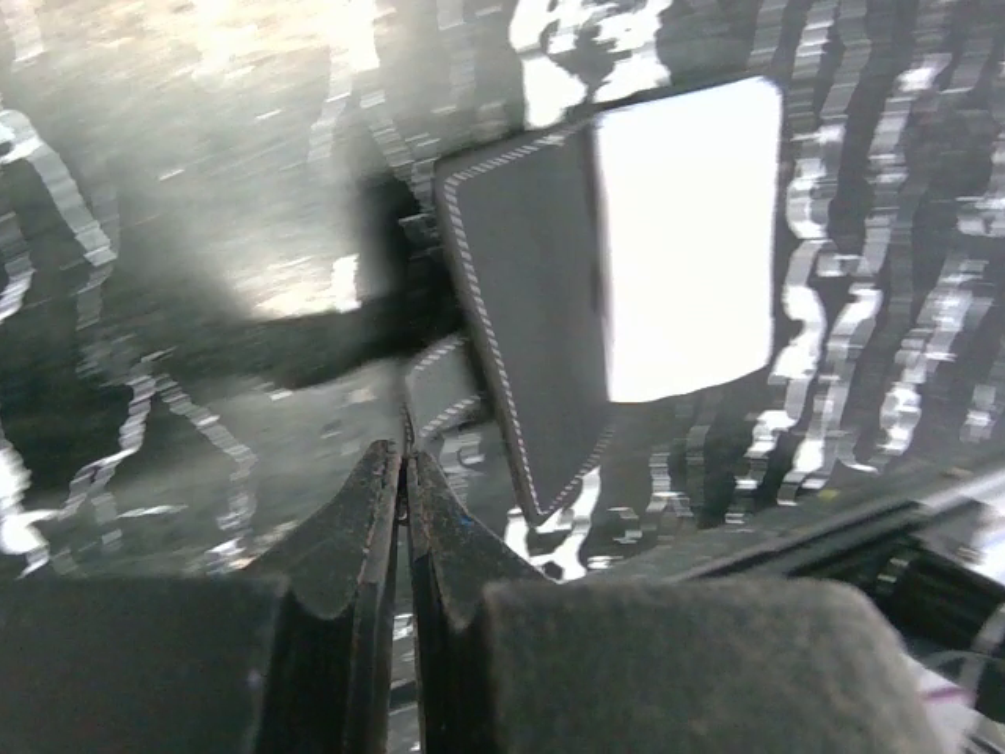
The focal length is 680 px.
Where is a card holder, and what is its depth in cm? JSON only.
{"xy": [518, 223], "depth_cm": 18.9}
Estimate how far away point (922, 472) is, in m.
0.402
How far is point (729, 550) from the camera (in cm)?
33.2
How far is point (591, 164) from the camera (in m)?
0.194
